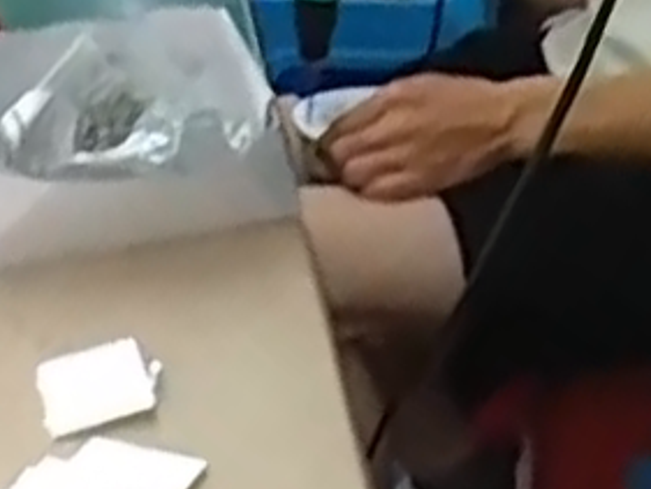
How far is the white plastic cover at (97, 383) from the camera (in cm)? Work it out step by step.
Endpoints: (41, 404), (160, 370)
Real size ≈ 5.8 cm
Apparent size = √((160 − 41)² + (404 − 370)²) = 124 px
Focal length ≈ 1460 px
Distance from the camera = focal length × real size ÷ apparent size = 1460 × 5.8 ÷ 124 = 68.3 cm
